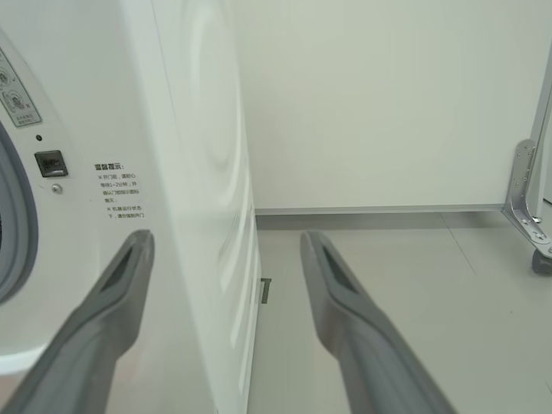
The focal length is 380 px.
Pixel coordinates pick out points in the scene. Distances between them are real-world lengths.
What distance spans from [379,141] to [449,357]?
413mm

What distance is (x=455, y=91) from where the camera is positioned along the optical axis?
756 millimetres

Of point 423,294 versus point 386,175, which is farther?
point 386,175

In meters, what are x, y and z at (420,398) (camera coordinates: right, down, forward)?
(0.022, 0.030, 0.063)

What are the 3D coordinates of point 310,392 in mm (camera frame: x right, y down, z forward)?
(49, 267, 557)

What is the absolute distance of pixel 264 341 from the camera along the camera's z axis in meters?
0.636

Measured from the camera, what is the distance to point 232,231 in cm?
45.9

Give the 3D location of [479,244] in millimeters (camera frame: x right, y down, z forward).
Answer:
(417, 77, 855)

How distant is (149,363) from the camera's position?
1.053 feet

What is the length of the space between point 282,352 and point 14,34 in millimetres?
565

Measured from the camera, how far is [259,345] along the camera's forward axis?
0.630 meters

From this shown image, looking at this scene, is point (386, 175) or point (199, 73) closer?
point (199, 73)

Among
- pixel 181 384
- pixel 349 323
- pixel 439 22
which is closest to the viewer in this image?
pixel 349 323

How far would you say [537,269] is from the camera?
76.4cm

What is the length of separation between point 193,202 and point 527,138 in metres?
0.750

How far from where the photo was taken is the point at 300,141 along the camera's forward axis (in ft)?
2.656

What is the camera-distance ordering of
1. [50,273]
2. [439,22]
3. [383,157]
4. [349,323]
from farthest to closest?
[383,157], [439,22], [50,273], [349,323]

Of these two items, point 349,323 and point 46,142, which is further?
point 46,142

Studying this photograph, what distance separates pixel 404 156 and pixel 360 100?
15.3cm

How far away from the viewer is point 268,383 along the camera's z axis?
1.862 ft

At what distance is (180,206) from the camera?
0.262 metres

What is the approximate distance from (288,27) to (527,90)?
449 mm

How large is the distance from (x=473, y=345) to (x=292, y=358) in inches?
10.85
